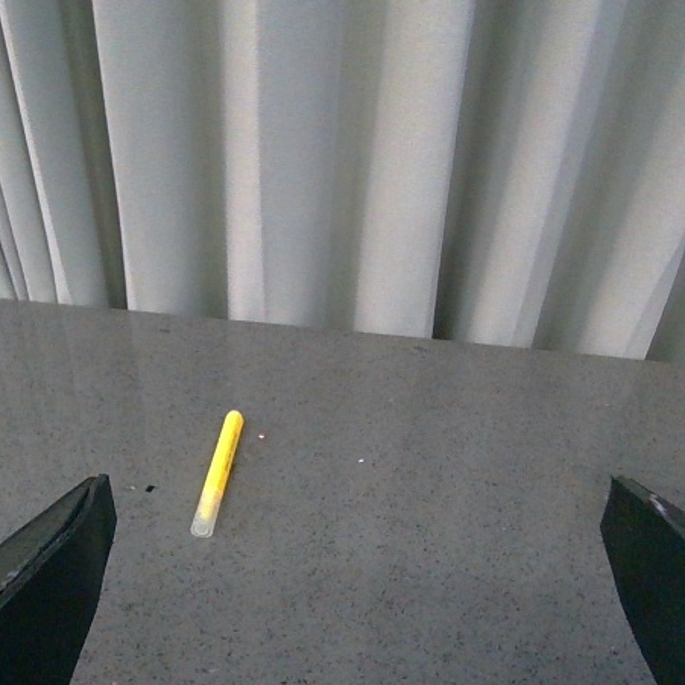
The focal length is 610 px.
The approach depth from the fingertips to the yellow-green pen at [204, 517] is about 0.237m.
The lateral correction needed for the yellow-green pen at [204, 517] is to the left.
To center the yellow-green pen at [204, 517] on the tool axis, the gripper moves 0.073m to the left and 0.227m down.
